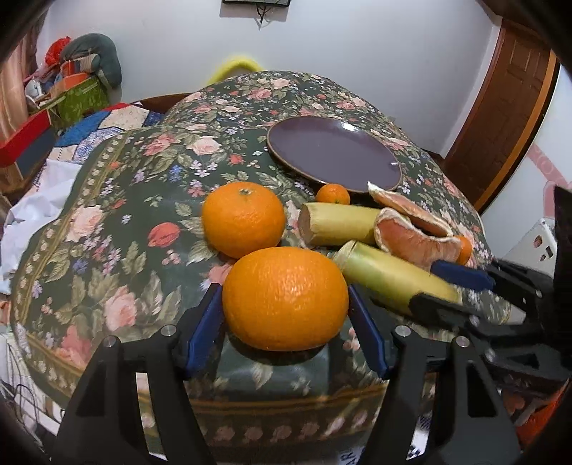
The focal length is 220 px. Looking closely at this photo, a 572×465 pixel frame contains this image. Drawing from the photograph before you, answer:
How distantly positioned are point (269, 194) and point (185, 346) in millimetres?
122

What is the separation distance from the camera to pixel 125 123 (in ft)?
2.004

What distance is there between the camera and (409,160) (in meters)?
0.344

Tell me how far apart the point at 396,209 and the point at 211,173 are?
193 mm

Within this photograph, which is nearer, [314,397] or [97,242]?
[314,397]

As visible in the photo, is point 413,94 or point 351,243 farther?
point 413,94

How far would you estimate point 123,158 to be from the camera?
0.824 ft

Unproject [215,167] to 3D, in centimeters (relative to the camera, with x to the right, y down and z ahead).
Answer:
(-7.9, -7.1, 23.0)

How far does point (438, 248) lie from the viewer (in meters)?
0.160

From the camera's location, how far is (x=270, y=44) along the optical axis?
1.022m

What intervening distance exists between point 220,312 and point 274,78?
2.165 feet

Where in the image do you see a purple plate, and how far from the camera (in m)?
(333, 154), 0.293 m

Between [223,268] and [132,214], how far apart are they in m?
0.106

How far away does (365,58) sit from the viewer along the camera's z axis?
44.47 inches

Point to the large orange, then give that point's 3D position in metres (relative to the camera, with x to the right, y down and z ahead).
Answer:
[286,297], at (0.000, 0.028, 0.088)

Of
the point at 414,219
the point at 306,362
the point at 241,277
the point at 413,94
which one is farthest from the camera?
the point at 413,94

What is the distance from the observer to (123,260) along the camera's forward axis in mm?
137

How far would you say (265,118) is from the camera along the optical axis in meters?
0.438

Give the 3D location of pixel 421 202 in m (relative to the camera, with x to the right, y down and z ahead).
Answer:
(0.185, -0.039, 0.259)
